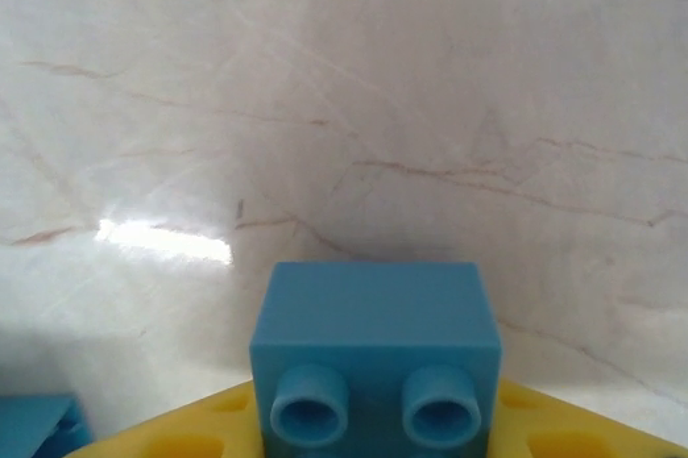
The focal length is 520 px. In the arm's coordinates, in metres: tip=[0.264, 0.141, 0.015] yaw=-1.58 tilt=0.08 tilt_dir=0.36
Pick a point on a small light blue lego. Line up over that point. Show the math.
Small light blue lego: pixel (376, 315)
Spot straight below the gripper: (373, 406)
Gap right in the picture ≈ 0.001 m
Gap up in the picture ≈ 0.028 m
Picture right, in the arm's axes = (cos(yaw), sin(yaw)) = (cos(-1.58), sin(-1.58)) = (-0.009, -1.000)
Picture up, in the arm's axes = (-sin(yaw), cos(yaw)) = (1.000, -0.009)
Move = gap right · picture right + gap up · picture up = 0.001 · (-0.009, -1.000) + 0.028 · (1.000, -0.009) = (0.028, -0.001) m
Target = tip + move = (0.264, 0.141) + (0.028, -0.001) = (0.292, 0.140) m
Distance to move = √(0.028² + (-0.001)²) = 0.028 m
Lined up to begin with (within 0.02 m)? 0.028 ≥ 0.02, so no
